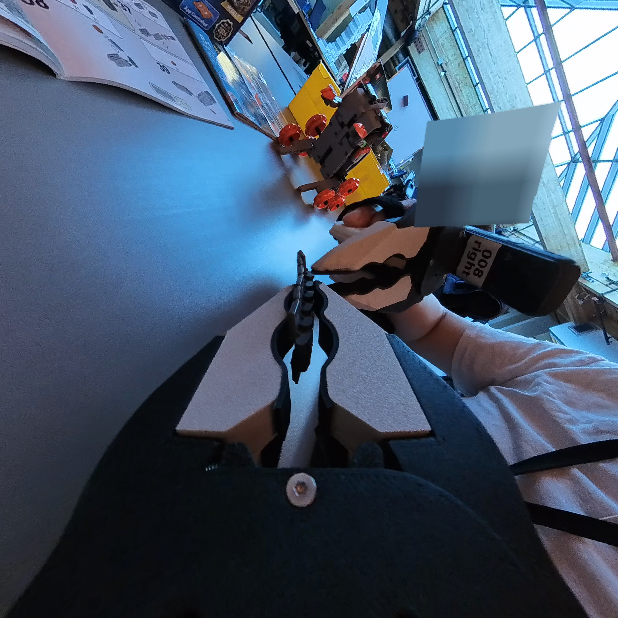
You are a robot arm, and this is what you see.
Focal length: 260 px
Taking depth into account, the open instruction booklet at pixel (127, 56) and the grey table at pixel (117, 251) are 171mm apart.
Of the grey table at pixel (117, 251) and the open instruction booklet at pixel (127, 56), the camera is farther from the open instruction booklet.
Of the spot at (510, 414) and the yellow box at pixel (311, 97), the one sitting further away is the yellow box at pixel (311, 97).
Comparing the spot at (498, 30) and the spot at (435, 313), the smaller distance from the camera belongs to the spot at (435, 313).
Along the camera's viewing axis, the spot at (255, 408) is 70mm out.
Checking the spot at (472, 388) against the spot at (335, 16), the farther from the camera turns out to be the spot at (335, 16).
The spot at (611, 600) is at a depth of 175mm.
